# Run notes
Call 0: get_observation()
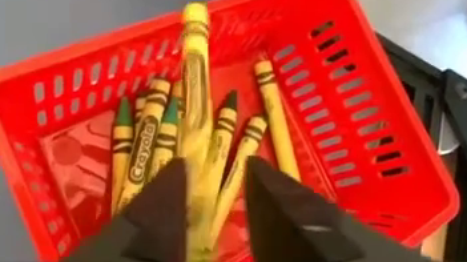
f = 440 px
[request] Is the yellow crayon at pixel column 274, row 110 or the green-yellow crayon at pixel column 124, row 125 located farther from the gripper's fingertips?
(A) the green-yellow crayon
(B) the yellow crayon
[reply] (B)
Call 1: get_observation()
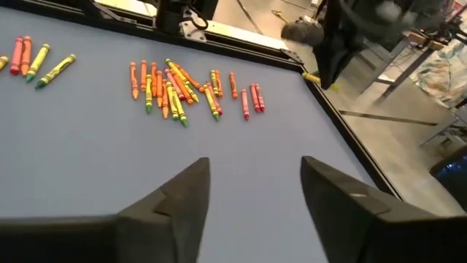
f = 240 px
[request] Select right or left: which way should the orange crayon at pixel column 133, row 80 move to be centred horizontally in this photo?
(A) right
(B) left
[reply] (A)
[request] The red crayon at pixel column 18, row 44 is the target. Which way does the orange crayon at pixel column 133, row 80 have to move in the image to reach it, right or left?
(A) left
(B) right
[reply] (A)
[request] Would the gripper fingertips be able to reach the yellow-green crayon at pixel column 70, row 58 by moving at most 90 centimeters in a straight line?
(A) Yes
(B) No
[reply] (A)
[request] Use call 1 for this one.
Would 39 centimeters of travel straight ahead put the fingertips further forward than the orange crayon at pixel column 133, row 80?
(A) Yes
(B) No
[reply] (A)
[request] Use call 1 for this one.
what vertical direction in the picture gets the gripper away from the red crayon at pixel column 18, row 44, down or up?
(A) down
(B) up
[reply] (A)
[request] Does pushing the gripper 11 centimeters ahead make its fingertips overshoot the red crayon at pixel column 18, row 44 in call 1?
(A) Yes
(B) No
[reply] (B)
